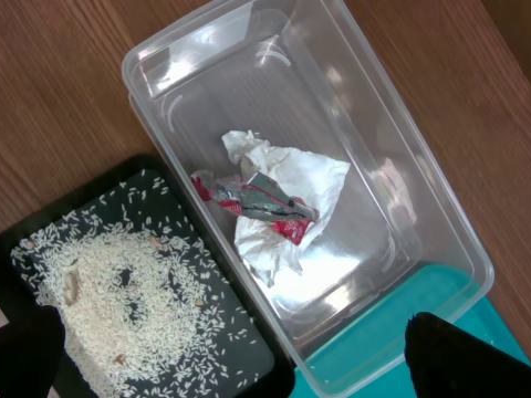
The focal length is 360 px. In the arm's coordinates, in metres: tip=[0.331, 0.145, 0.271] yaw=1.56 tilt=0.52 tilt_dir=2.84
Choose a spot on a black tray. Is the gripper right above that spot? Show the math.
Black tray: at (8, 286)
Going straight down, the gripper lands at: (191, 243)
Gap right in the image ≈ -0.172 m
Gap up in the image ≈ -0.041 m
Image right, in the arm's axes = (cos(yaw), sin(yaw)) = (cos(1.56), sin(1.56)) = (0.011, 1.000)
Image up, in the arm's axes = (-sin(yaw), cos(yaw)) = (-1.000, 0.011)
Move = gap right * image right + gap up * image up = -0.172 * (0.011, 1.000) + (-0.041) * (-1.000, 0.011) = (0.039, -0.172) m
Target = tip + move = (0.331, 0.145) + (0.039, -0.172) = (0.370, -0.027) m
Length of the move = sqrt(0.039^2 + (-0.172)^2) = 0.176 m
Lined up (within 0.02 m)? 0.176 >= 0.02, so no
